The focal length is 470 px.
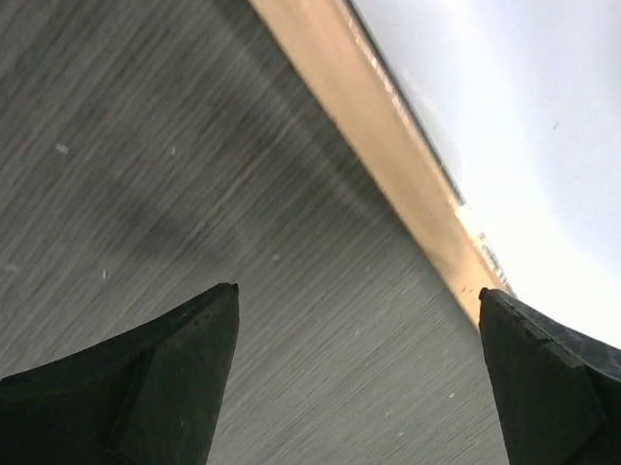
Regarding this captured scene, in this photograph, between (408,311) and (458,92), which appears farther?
(408,311)

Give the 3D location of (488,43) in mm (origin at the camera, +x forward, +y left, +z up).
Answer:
(132, -52, 56)

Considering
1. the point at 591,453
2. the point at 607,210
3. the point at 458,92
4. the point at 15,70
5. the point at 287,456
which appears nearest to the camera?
the point at 591,453

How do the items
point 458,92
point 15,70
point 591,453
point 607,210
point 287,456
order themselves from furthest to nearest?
point 287,456 → point 607,210 → point 458,92 → point 15,70 → point 591,453

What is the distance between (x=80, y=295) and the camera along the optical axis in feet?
0.505

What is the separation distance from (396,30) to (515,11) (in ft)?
0.121

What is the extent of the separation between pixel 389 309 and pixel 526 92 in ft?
0.313

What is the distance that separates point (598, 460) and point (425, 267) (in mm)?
111

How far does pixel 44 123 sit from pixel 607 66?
0.546ft

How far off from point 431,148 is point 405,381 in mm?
118

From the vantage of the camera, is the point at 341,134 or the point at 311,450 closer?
the point at 341,134

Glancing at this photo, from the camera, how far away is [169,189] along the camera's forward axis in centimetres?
14.0

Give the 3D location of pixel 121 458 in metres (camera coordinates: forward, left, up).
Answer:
(0.082, 0.031, -0.038)

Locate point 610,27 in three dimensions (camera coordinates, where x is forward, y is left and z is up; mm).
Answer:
(135, -94, 64)

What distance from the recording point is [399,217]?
0.161 metres

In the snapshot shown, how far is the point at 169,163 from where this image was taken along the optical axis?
13.6 centimetres

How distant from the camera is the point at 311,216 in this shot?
154mm

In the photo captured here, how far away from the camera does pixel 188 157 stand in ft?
0.444

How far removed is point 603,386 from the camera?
6.7cm

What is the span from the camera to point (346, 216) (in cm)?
15.7

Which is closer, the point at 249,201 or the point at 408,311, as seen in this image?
the point at 249,201

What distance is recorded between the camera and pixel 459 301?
6.87 inches

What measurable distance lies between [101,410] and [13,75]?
85mm
